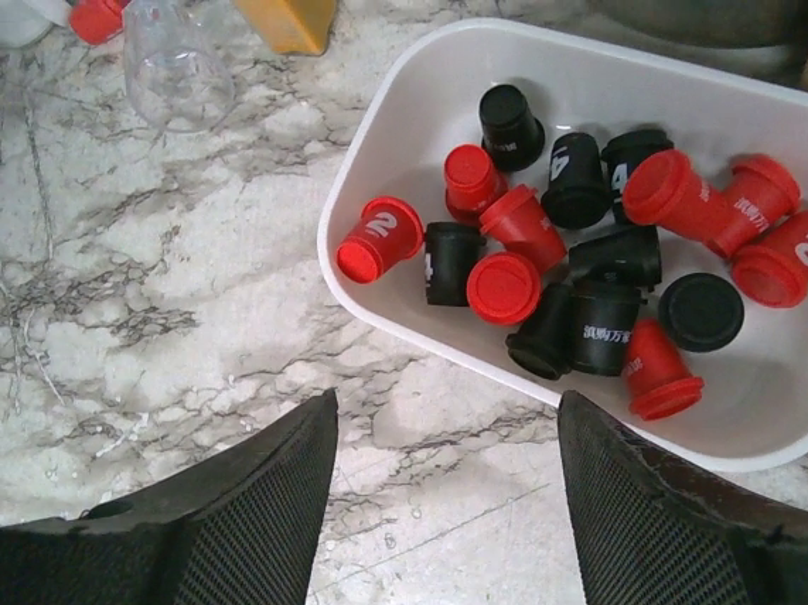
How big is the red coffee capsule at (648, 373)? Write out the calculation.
Physical span ≈ 3.9 cm
Edges: (628, 347), (679, 411)
Span in pixels = √((679 − 628)² + (411 − 347)²) = 82 px
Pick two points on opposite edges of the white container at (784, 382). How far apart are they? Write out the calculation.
Physical span ≈ 16.2 cm
Edges: (549, 402), (687, 64)
Span in pixels = √((687 − 549)² + (402 − 64)²) = 365 px
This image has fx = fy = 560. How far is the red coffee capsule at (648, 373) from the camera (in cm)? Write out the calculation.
Depth = focal length × physical span / span in pixels = 560 × 3.9 / 82 = 26.6 cm
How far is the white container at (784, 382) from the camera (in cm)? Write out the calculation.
Depth = focal length × physical span / span in pixels = 560 × 16.2 / 365 = 24.9 cm
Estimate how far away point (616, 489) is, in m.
0.10
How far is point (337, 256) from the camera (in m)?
0.27
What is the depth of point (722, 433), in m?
0.26
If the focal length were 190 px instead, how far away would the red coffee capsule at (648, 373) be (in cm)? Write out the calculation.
Depth = focal length × physical span / span in pixels = 190 × 3.9 / 82 = 9.0 cm
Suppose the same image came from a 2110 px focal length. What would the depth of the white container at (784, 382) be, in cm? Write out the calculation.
Depth = focal length × physical span / span in pixels = 2110 × 16.2 / 365 = 93.6 cm
